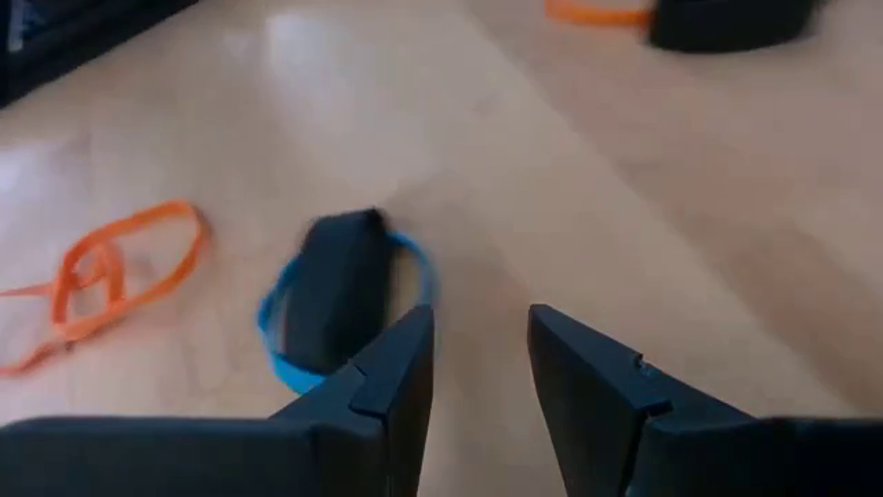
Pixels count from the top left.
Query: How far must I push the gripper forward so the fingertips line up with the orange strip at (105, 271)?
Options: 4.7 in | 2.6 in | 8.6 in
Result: 2.6 in
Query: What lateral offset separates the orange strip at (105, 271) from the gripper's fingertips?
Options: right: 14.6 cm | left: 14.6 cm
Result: left: 14.6 cm
